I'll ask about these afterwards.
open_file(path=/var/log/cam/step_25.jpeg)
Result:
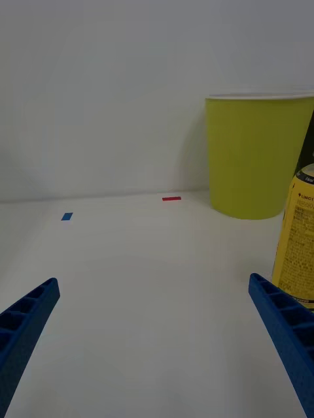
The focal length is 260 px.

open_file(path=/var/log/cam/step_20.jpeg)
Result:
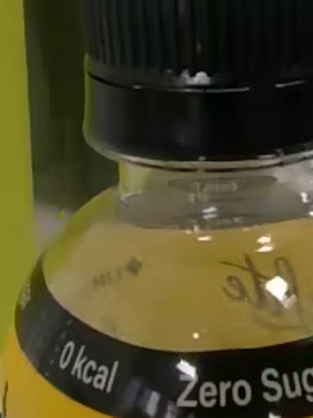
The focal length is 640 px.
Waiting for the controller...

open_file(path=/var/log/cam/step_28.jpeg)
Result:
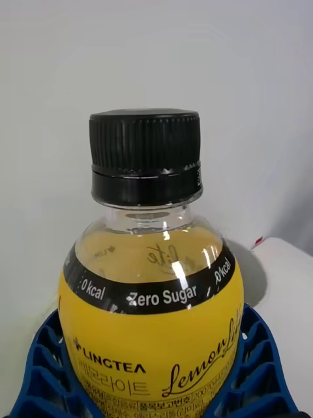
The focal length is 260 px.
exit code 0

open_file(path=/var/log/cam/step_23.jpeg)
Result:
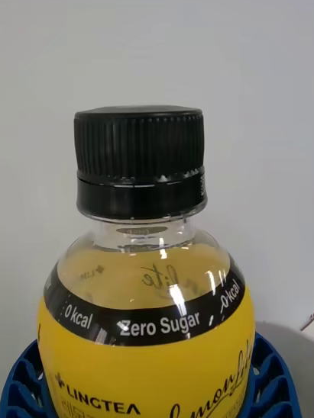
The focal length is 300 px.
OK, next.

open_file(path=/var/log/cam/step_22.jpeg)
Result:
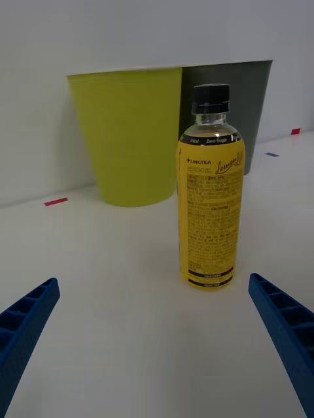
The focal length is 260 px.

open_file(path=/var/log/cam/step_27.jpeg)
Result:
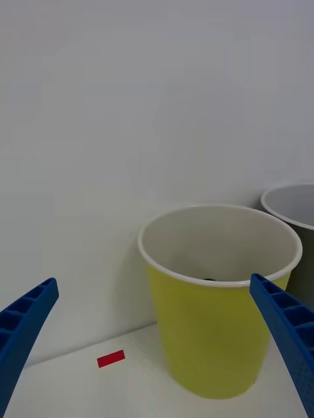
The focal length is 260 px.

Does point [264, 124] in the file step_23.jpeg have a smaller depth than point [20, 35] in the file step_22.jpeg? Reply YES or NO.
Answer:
YES
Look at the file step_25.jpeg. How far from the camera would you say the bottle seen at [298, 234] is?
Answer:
Approximately 0.268 m
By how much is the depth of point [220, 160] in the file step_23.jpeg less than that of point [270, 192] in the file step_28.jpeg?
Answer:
0.377 m
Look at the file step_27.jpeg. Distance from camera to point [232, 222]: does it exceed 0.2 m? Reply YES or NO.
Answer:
YES
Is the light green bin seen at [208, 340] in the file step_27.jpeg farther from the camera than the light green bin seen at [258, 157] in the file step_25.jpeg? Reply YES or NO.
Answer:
NO
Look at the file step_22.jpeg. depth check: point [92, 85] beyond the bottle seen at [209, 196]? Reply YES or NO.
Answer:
YES
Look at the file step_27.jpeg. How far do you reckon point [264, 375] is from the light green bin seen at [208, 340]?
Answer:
Approximately 0.171 m
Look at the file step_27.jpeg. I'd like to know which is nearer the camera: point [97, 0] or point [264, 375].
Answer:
Point [97, 0]
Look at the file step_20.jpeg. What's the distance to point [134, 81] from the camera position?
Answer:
Approximately 0.083 m
